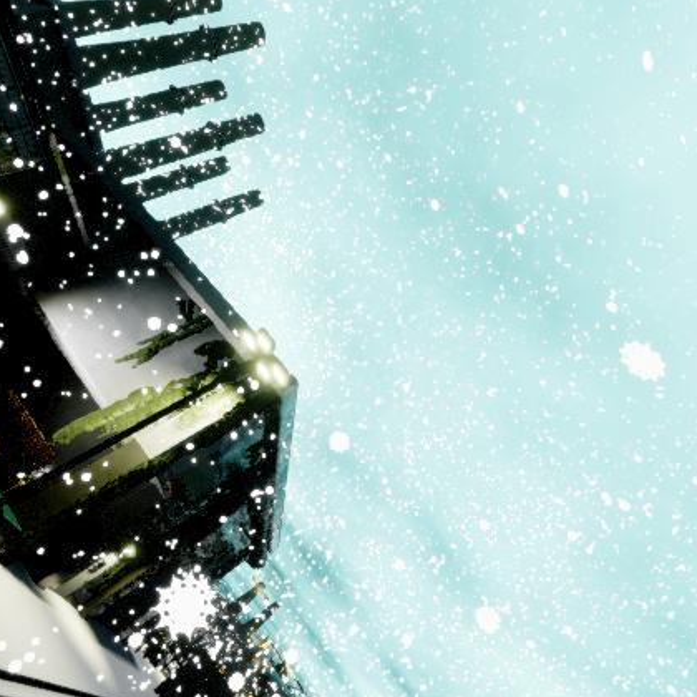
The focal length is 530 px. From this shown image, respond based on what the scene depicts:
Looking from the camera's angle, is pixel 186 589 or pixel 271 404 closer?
pixel 186 589

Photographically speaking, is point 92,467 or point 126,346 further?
point 126,346

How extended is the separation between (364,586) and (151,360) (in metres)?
12.1

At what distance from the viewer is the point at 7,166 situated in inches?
734

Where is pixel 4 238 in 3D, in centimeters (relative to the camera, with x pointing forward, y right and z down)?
(2015, -1248, -398)

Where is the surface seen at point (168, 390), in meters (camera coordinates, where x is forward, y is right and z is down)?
(20.48, -6.78, 1.62)

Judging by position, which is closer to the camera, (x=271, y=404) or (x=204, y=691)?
(x=271, y=404)

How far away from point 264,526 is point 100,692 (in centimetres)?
1165

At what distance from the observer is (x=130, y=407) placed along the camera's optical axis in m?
19.9

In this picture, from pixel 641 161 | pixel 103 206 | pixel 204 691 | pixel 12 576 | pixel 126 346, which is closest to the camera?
pixel 641 161

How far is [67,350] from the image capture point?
2299cm

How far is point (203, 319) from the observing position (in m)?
22.6

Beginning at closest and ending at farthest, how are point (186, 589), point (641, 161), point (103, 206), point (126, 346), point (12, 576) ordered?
point (186, 589), point (641, 161), point (12, 576), point (126, 346), point (103, 206)

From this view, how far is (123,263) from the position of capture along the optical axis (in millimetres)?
23927

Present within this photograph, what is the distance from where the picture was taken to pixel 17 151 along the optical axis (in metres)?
18.5

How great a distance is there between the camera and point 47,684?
45.1ft

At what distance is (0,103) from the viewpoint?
678 inches

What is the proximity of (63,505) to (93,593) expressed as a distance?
390 inches

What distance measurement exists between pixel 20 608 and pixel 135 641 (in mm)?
11839

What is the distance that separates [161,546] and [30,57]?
32.2m

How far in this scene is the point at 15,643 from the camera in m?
13.2

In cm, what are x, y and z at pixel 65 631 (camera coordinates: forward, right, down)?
(1928, -1000, 1005)

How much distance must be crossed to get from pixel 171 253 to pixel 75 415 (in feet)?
26.9
